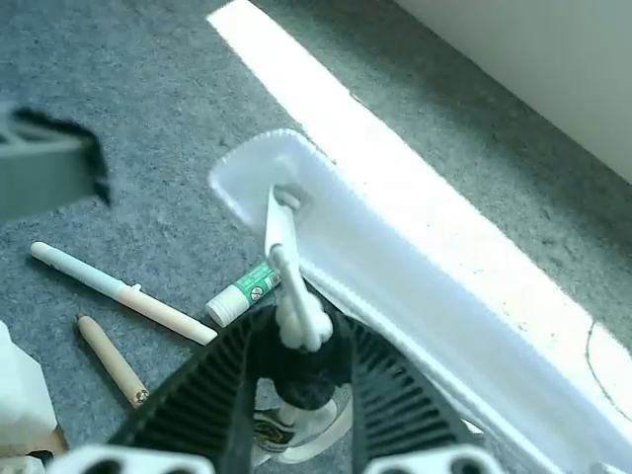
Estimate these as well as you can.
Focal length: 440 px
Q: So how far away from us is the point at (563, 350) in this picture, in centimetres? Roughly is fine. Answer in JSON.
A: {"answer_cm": 33}
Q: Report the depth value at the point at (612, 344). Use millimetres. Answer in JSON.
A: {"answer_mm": 339}
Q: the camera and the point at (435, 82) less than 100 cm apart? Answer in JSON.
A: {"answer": true}
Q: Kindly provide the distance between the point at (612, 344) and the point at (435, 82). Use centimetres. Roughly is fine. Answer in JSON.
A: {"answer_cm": 31}
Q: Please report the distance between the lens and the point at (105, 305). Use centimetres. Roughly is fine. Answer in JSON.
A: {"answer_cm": 29}
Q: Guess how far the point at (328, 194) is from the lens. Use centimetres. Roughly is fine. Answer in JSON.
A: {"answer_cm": 12}
